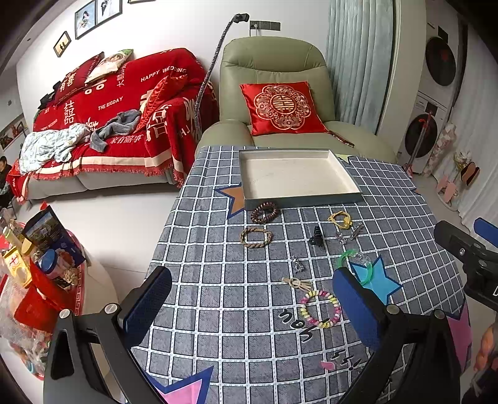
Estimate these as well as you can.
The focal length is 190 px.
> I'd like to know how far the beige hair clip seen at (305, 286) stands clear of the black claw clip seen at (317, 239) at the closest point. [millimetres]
72
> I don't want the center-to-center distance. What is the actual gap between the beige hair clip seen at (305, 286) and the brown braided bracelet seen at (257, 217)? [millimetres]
127
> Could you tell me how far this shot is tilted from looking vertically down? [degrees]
45
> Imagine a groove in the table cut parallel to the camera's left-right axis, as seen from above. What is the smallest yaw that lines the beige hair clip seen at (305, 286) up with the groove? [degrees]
20
